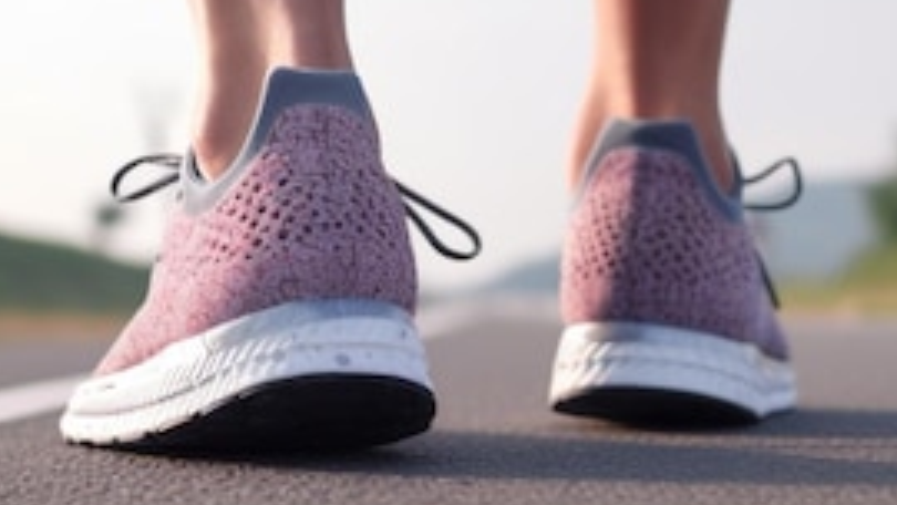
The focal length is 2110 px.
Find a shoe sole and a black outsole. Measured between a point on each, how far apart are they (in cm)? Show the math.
Shoe sole: pixel (267, 387), depth ≈ 63.0 cm
Black outsole: pixel (303, 420), depth ≈ 64.1 cm
Difference across the image ≈ 1.5 cm
Depth difference = 64.1 - 63.0 = 1.1 cm
Straight-line distance = sqrt(difference across the image^2 + depth difference^2) = sqrt(1.5^2 + 1.1^2) = 1.9 cm
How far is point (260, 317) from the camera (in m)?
0.65
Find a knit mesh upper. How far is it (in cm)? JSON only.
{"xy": [662, 254], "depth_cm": 78.1}
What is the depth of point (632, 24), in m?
0.82
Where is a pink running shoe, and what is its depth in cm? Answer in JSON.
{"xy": [274, 294], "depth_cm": 64.9}
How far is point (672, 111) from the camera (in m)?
0.82
